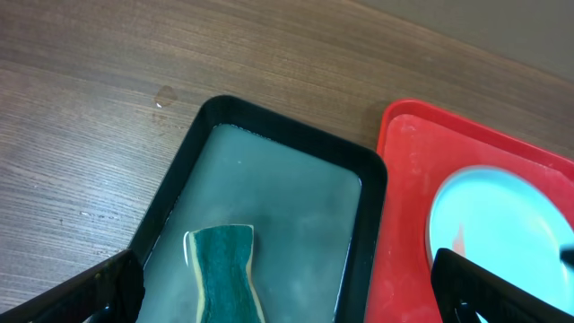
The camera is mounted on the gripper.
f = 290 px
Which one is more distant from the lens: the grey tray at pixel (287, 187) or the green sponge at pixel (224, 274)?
grey tray
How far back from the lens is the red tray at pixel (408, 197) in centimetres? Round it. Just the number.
32
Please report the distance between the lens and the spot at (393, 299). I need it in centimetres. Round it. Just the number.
27
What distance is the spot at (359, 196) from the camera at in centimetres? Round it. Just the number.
31
